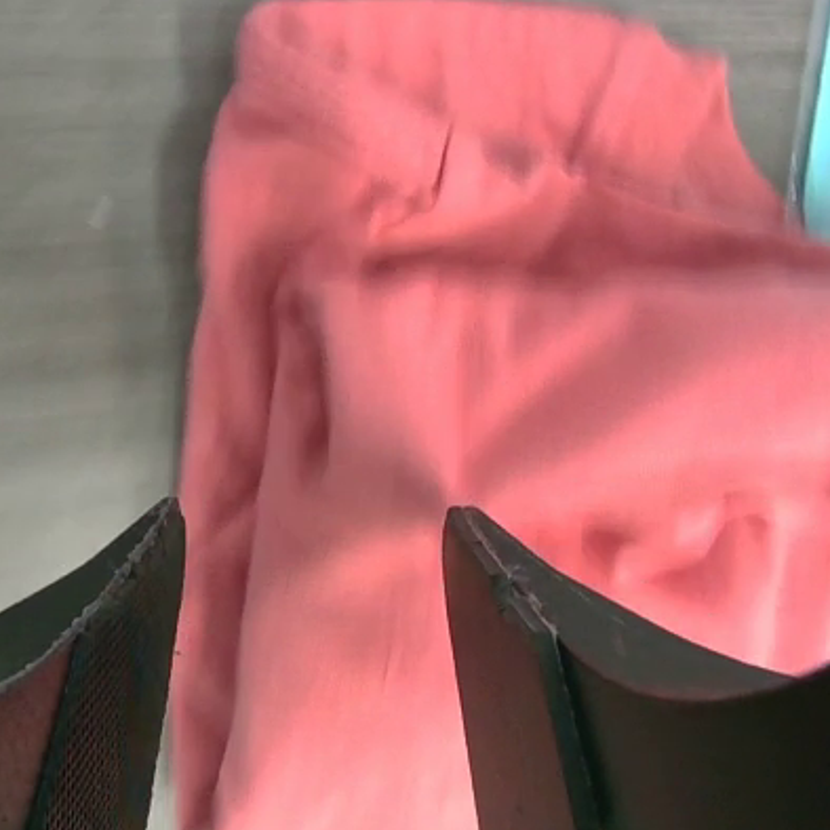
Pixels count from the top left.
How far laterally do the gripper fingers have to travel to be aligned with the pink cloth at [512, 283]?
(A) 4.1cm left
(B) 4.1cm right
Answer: B
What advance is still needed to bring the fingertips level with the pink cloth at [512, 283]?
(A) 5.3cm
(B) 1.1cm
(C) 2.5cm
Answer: A
